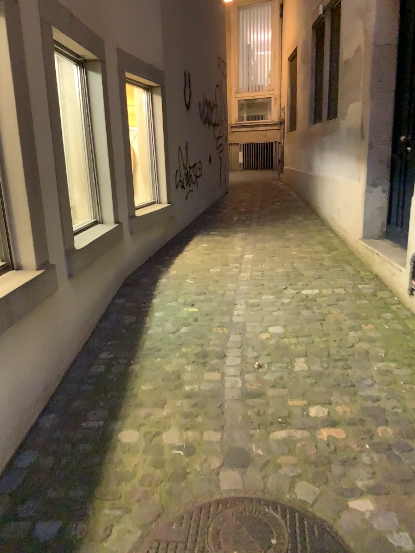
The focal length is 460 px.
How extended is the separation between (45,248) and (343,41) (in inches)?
139

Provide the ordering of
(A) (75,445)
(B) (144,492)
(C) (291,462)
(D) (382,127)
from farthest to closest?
(D) (382,127) → (A) (75,445) → (C) (291,462) → (B) (144,492)

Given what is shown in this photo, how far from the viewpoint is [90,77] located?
11.0 ft

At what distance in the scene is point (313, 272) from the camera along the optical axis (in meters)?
3.82

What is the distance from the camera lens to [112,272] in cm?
345

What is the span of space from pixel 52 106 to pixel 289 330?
1.84 metres

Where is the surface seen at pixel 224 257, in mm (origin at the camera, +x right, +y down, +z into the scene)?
(172, -126, 4344)

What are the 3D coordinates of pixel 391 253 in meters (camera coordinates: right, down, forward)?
(1.47, -0.14, 3.66)

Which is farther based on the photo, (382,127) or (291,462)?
(382,127)

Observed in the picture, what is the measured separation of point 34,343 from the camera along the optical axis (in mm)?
2059

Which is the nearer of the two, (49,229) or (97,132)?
(49,229)

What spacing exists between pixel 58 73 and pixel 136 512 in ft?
8.57

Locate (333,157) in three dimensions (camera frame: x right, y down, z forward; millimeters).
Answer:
(1328, -1187, 4832)

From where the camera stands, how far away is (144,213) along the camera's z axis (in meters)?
4.41

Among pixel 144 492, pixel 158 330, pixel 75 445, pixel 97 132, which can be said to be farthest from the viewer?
pixel 97 132

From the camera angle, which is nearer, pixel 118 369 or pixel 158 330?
pixel 118 369

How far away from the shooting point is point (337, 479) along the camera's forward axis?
170 cm

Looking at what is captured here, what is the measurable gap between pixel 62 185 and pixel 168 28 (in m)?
3.35

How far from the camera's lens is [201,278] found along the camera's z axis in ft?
12.4

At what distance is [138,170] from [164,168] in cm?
46

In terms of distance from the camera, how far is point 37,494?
5.49 ft

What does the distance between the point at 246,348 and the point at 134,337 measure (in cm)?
70

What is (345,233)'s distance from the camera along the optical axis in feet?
14.9
